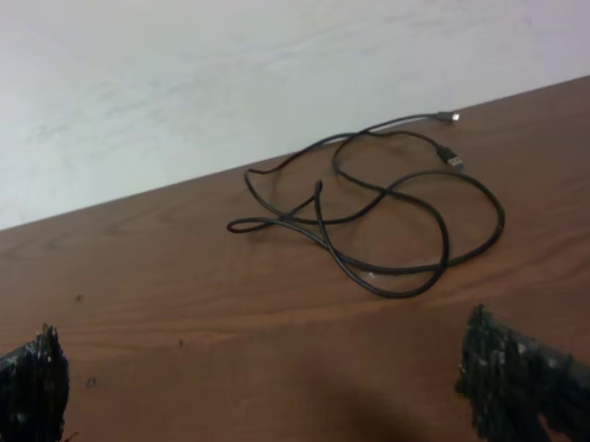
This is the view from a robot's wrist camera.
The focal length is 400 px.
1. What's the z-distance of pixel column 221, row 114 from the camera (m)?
Depth: 0.585m.
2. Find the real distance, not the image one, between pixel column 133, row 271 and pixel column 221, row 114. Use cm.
About 26.9cm apart.
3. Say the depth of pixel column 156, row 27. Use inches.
The depth is 20.4in.
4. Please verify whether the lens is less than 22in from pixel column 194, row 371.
Yes.
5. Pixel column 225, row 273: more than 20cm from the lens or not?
Yes.
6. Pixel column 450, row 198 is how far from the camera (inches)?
The camera is 15.7in from pixel column 450, row 198.
